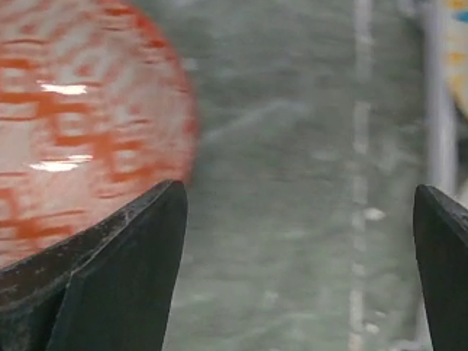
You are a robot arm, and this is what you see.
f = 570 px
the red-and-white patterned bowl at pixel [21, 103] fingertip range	163 mm
